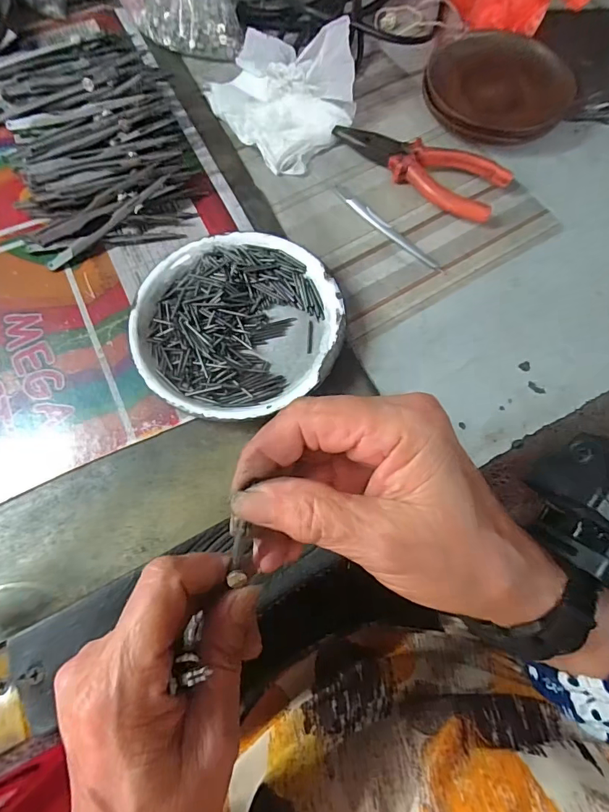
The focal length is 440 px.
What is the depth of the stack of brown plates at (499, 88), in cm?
35.4
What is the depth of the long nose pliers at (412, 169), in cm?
33.8
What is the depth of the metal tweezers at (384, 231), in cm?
32.5
